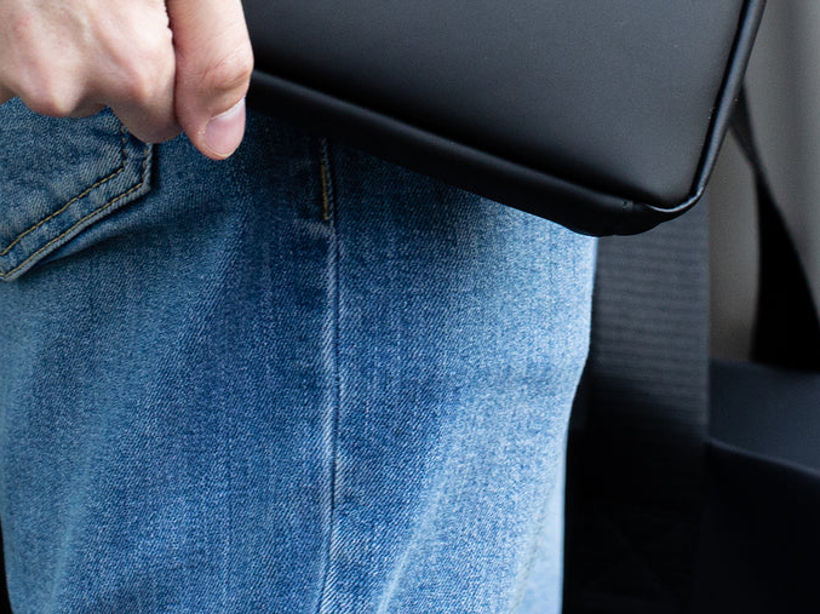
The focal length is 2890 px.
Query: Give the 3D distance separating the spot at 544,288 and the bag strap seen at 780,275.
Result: 268 millimetres.
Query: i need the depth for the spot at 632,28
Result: 816 millimetres.
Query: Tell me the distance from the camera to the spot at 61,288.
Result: 795 millimetres.
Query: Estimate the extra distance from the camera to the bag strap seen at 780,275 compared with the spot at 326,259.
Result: 296 millimetres.
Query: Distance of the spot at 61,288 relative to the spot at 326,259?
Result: 74 millimetres.
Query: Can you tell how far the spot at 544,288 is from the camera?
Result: 833 millimetres.
